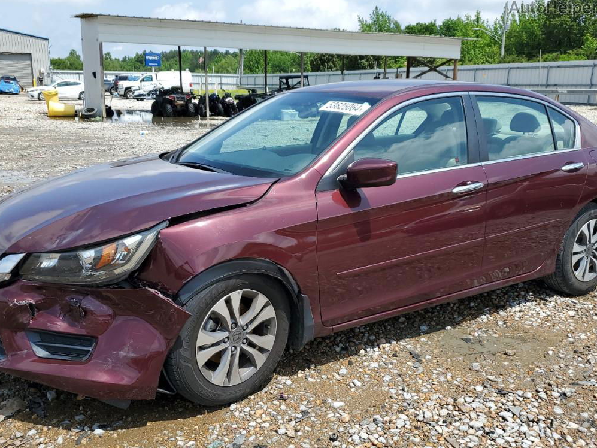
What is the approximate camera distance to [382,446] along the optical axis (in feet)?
10.2

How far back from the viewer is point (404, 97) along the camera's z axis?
411 cm

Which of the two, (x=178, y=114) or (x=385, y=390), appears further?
(x=178, y=114)

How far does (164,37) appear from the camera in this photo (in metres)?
26.2

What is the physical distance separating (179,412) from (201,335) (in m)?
0.54

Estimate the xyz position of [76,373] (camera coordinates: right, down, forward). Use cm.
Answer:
(-107, 72, 305)

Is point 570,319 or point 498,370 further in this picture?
point 570,319

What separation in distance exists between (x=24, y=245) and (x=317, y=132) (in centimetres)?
188

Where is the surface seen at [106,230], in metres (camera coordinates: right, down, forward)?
(-0.94, 0.03, 3.11)

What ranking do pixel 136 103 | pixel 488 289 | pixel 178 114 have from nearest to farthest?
pixel 488 289, pixel 178 114, pixel 136 103

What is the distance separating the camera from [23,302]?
310 centimetres

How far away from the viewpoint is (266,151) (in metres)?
4.09

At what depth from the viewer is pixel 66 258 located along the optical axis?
3.07 m

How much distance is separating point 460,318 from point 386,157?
1.55 metres

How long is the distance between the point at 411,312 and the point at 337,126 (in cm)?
151

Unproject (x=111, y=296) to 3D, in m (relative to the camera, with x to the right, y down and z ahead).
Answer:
(-0.90, 0.35, 3.04)

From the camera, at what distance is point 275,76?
5386 cm

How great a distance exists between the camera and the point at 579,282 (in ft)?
16.4

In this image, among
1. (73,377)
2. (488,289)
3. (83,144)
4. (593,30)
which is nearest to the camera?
(73,377)

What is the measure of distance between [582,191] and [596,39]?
2888 inches

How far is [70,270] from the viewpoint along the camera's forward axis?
3.05 metres

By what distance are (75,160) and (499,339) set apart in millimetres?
11144

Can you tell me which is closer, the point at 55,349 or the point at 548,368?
the point at 55,349
